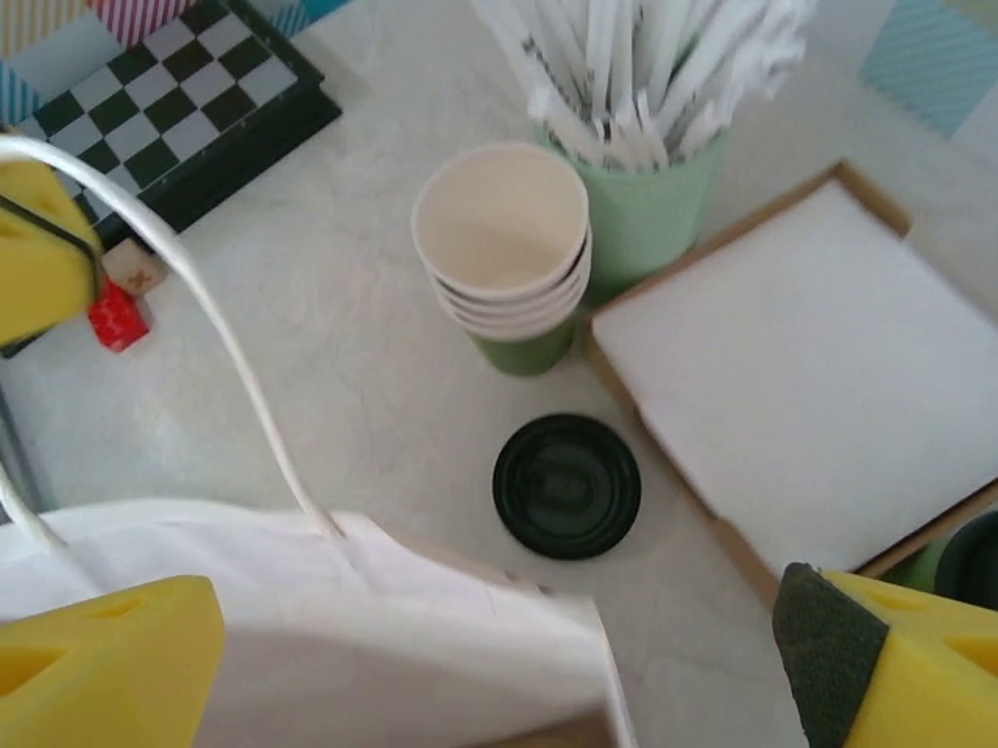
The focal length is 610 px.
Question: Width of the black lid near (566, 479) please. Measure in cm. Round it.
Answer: 9 cm

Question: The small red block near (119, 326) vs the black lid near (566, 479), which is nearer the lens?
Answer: The black lid

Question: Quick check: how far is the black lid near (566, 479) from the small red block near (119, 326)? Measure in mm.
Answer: 370 mm

